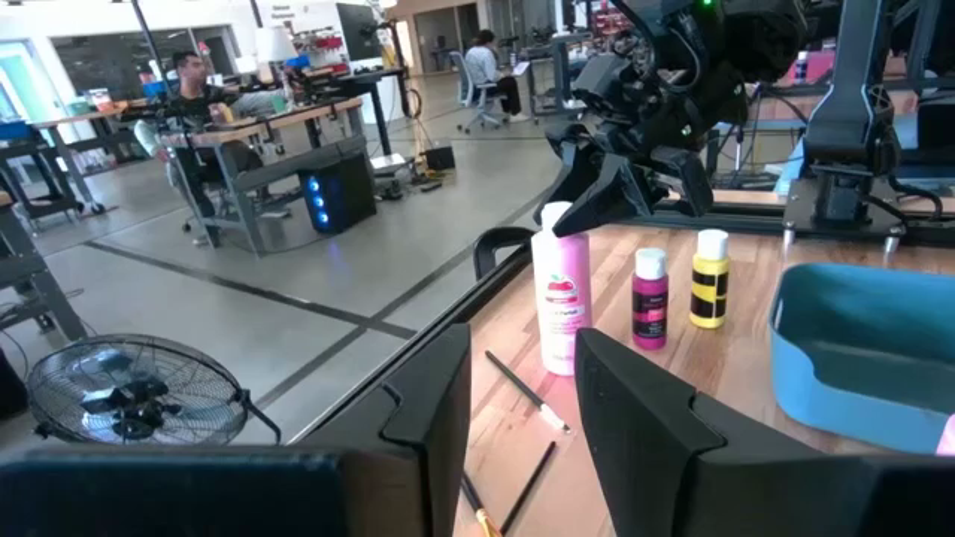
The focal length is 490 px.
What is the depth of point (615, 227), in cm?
76.8
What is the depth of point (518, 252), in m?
0.69
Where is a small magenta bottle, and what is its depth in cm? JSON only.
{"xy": [651, 282], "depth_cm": 44.8}
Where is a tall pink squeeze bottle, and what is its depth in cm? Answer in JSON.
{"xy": [561, 254], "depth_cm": 40.6}
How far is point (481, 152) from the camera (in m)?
5.12
